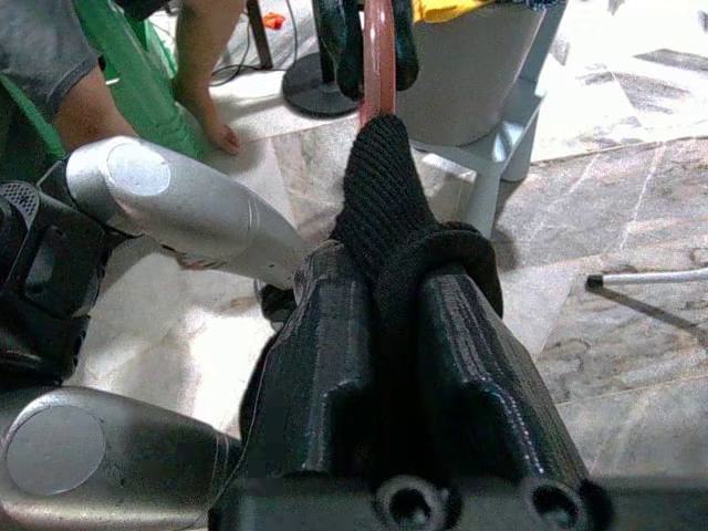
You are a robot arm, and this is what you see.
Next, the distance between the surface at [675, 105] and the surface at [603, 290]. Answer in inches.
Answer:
Around 25.9 in.
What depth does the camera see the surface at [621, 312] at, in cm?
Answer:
Around 96.0 cm.
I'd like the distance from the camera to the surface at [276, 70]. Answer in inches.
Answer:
Around 55.1 in.
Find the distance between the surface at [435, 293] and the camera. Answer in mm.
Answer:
Around 70 mm.
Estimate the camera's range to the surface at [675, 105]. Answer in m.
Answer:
Around 1.246 m.
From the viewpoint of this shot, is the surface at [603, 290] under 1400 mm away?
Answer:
Yes.
